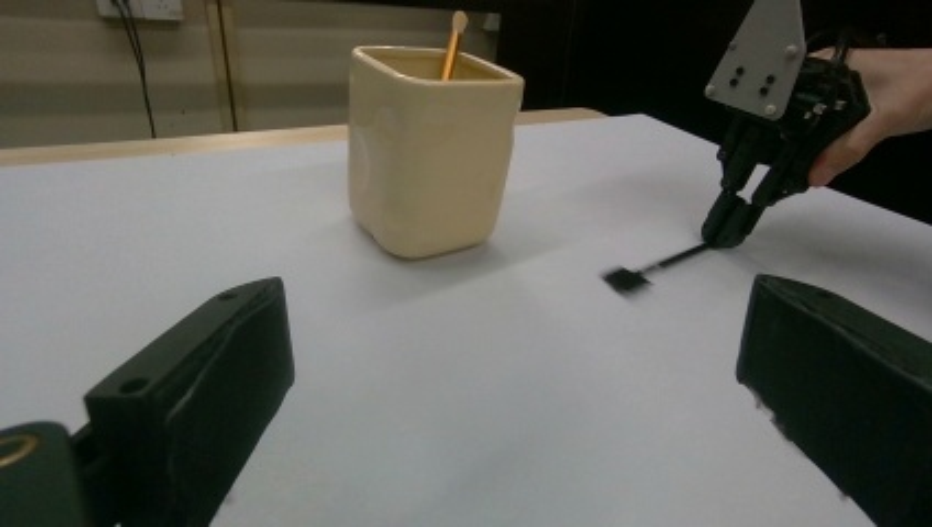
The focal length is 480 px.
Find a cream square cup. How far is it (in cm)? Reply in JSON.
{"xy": [431, 126], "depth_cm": 24.2}
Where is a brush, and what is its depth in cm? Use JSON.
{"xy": [460, 20], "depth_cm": 30.3}
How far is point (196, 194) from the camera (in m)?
0.33
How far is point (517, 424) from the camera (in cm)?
20.3
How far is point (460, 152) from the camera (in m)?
0.26
